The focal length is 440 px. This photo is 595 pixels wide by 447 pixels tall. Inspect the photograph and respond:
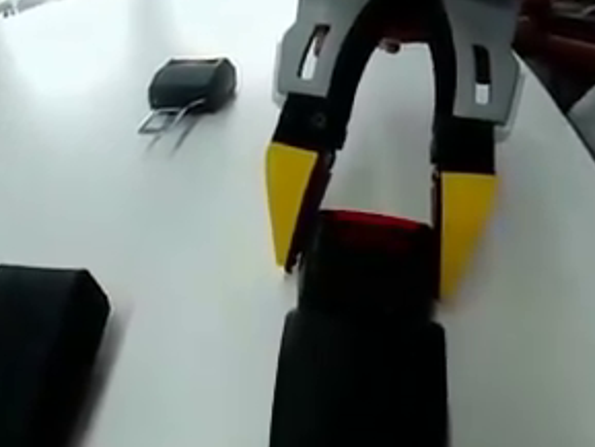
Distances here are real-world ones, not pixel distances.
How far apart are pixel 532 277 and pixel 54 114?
322mm

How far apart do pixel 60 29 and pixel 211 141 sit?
0.390 metres

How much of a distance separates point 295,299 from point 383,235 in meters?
0.041

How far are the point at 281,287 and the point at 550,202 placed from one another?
0.522 ft

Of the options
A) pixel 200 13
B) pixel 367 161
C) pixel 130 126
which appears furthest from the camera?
pixel 200 13

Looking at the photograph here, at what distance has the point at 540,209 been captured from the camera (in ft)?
0.689

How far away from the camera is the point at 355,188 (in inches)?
8.32

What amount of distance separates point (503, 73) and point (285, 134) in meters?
0.089

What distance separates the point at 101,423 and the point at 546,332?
0.576ft

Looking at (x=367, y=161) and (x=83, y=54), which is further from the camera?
(x=83, y=54)

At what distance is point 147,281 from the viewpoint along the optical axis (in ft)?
0.559

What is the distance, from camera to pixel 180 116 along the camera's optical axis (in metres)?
0.260

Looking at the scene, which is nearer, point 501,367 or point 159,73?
point 501,367

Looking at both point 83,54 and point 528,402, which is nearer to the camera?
point 528,402

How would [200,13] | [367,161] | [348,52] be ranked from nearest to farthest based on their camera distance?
[348,52], [367,161], [200,13]

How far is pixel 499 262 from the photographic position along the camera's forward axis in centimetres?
18.0

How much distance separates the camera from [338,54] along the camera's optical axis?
0.551 feet

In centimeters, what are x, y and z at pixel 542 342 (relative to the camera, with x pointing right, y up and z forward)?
(9.9, -4.4, 15.1)

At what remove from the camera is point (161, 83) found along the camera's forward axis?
0.853 ft

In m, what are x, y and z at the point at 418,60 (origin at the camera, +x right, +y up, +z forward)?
(0.096, 0.141, 0.340)

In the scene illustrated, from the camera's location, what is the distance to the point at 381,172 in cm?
22.2

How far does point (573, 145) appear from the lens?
10.50 inches

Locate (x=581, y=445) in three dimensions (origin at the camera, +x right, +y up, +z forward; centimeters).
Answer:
(10.4, -7.6, 11.9)
